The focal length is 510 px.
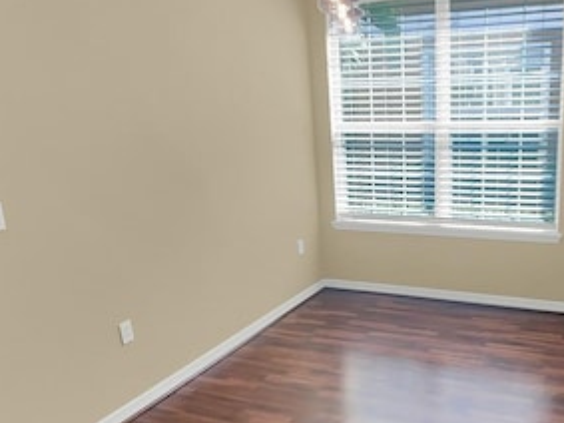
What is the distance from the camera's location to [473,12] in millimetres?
3402

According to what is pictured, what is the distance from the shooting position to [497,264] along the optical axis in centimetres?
358

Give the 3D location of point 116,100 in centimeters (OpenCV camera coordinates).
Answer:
(-71, -51, 270)

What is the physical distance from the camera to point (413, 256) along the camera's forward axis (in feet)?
13.0

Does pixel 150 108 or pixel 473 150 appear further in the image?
pixel 473 150

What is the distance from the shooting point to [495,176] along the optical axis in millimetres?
3549

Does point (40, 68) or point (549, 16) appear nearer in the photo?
point (40, 68)

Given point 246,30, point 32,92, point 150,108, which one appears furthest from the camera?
point 246,30

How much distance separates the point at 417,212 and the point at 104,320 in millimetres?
2338

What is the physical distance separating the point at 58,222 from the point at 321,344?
1700 mm

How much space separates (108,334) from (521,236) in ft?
8.76

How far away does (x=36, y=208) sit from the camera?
241cm

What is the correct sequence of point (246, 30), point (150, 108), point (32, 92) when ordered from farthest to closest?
point (246, 30)
point (150, 108)
point (32, 92)

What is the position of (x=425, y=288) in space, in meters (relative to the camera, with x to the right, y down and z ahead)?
(1.19, 0.63, 3.95)

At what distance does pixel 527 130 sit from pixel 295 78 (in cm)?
175

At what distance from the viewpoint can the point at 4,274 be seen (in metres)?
2.32

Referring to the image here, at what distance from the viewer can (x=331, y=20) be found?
218cm

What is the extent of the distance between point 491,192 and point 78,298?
2704 millimetres

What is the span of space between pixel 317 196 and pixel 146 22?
1952mm

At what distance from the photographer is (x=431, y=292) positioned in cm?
392

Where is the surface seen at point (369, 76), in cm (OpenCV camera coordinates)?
(72, -104, 393)

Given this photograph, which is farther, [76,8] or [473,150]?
[473,150]

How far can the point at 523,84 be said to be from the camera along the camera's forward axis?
10.8 ft
